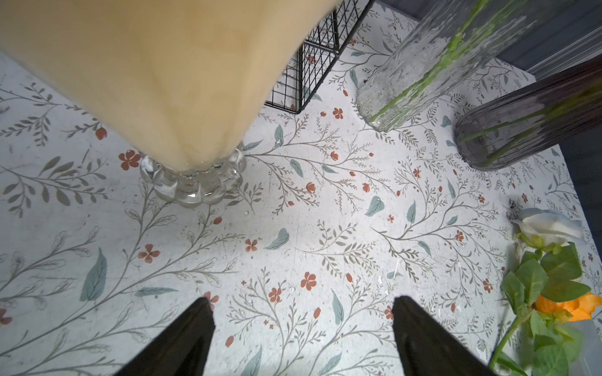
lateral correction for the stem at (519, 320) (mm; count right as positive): 294
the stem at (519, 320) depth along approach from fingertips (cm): 11.4
